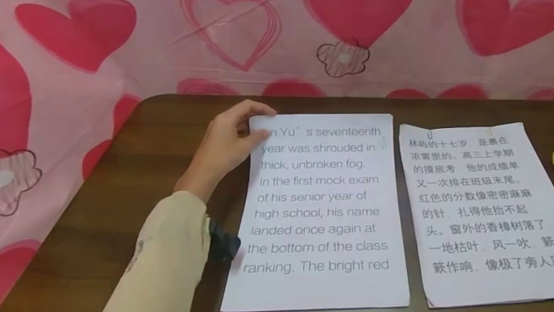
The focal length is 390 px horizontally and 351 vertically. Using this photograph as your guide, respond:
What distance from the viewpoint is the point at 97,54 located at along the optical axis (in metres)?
0.650

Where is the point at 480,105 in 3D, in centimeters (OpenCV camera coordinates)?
(36.0, -9.7, 62.9)

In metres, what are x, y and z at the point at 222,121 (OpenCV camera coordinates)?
(-0.066, -0.050, 0.520)

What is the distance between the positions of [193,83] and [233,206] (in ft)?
0.948

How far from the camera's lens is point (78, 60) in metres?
0.650

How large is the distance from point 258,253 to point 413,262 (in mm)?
192

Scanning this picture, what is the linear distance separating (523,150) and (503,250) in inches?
7.49

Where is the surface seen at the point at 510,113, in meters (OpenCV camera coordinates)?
(0.398, -0.079, 0.598)

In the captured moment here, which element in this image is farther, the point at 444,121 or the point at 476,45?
the point at 444,121

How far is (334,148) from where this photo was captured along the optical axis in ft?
1.884

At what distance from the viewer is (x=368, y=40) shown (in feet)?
1.898

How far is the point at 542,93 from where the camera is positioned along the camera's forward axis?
1.930ft

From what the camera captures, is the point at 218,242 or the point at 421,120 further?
the point at 421,120

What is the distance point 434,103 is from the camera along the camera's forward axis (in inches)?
25.50

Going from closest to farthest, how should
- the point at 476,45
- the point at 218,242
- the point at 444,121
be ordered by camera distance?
the point at 218,242, the point at 476,45, the point at 444,121

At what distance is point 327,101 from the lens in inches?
27.66

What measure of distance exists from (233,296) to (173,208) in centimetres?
14.3

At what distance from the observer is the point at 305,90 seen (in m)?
0.696

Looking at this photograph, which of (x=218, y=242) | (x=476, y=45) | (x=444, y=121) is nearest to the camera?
(x=218, y=242)

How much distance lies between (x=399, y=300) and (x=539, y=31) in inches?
17.96

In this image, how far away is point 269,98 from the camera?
28.94 inches

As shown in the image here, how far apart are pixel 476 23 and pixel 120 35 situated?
533mm
